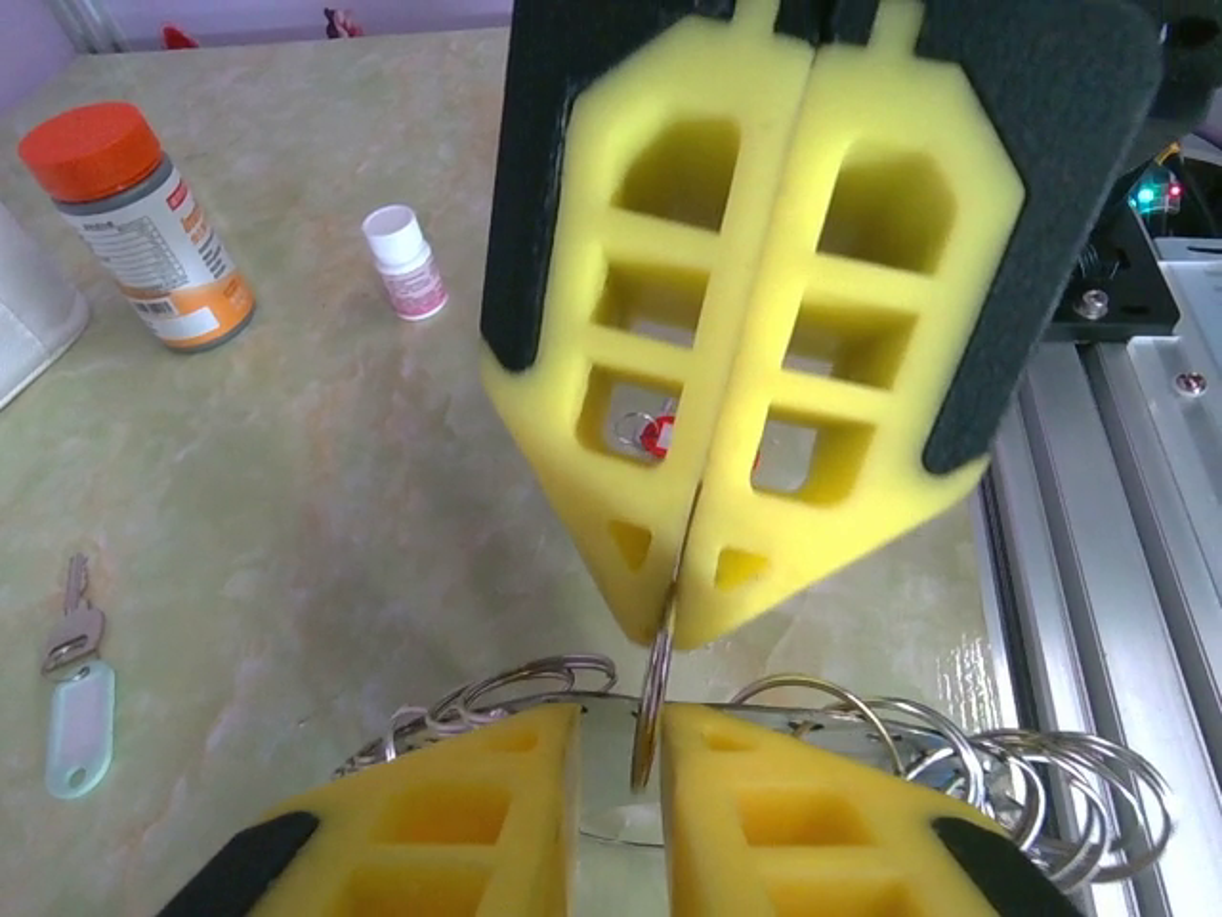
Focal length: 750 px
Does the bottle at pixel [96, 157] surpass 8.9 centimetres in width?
no
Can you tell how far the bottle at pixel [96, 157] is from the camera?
31 centimetres
